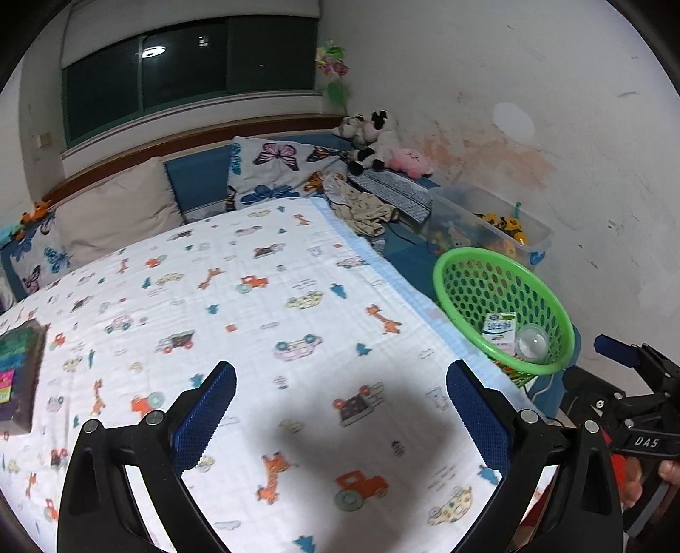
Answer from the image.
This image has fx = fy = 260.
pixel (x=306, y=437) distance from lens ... 20.3 cm.
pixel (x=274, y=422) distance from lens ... 21.2 cm.
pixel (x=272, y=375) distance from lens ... 25.0 cm.
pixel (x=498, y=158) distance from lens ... 81.3 cm.
